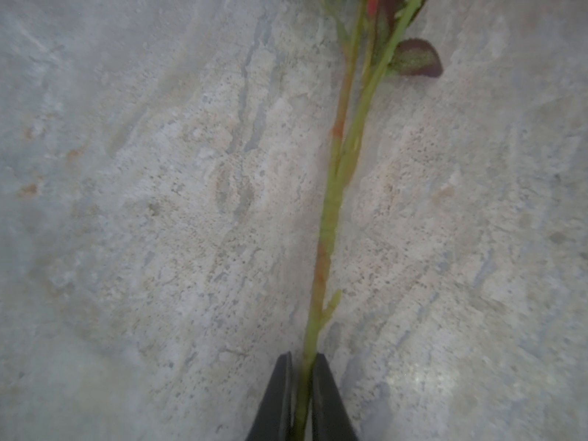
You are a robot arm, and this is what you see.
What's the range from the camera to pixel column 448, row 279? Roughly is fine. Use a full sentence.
Pixel column 448, row 279 has a depth from the camera of 99 mm.
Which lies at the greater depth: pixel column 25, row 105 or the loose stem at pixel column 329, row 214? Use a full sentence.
Between pixel column 25, row 105 and the loose stem at pixel column 329, row 214, the more distant from the lens is pixel column 25, row 105.
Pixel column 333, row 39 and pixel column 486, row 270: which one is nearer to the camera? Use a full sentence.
Comparing pixel column 333, row 39 and pixel column 486, row 270, the smaller distance from the camera belongs to pixel column 486, row 270.
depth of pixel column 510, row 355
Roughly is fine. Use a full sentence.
The photo places pixel column 510, row 355 at a depth of 92 mm.
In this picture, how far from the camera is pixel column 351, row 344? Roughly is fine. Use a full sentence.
Pixel column 351, row 344 appears at a camera distance of 97 mm.
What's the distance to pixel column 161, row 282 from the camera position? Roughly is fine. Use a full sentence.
Measured from the camera, pixel column 161, row 282 is 109 mm away.
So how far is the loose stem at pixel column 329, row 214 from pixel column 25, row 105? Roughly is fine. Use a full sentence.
The segment joining the loose stem at pixel column 329, row 214 and pixel column 25, row 105 has a length of 164 mm.
